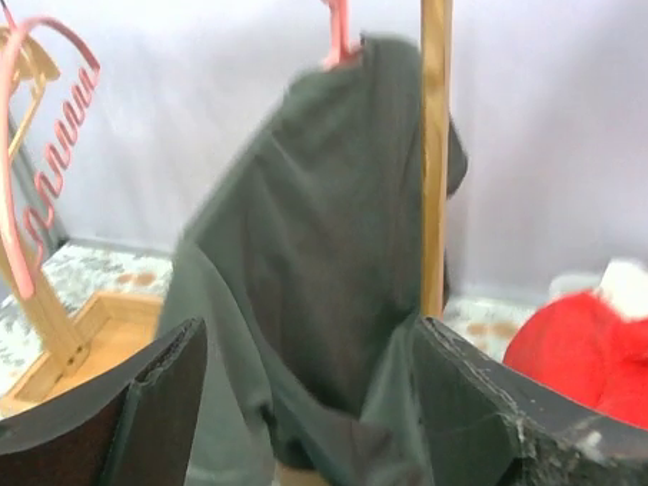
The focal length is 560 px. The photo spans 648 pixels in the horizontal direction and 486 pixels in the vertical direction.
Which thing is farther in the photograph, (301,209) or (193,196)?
(193,196)

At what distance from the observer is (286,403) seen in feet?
1.23

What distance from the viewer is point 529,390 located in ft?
0.30

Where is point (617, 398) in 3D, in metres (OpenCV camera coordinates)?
(0.286, 0.152, 0.547)

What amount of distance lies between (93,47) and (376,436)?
0.67 metres

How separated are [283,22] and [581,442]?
730 millimetres

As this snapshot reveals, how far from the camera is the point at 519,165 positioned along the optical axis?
77.2 centimetres

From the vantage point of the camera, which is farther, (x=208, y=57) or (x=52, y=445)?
(x=208, y=57)

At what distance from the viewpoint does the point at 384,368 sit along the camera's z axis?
661 millimetres

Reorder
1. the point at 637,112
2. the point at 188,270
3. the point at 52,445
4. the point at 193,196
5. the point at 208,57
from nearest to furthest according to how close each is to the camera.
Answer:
the point at 52,445 < the point at 188,270 < the point at 637,112 < the point at 208,57 < the point at 193,196

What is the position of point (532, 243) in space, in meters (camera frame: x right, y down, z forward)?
(0.309, 0.002, 0.839)

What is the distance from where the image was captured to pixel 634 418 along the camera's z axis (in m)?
0.53

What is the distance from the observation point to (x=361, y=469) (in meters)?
0.49

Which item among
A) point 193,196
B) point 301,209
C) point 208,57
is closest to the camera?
point 301,209

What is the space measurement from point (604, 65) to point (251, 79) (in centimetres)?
44.9

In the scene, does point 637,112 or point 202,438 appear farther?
point 637,112

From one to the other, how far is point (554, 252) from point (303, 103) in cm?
58.5

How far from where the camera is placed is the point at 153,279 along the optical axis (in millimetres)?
967

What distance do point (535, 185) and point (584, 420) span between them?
2.492ft

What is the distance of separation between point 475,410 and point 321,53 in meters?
0.70

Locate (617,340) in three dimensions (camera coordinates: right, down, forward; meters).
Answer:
(0.314, 0.105, 0.602)

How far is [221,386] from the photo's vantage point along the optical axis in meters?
0.30

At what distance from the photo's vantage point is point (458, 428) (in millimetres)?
101
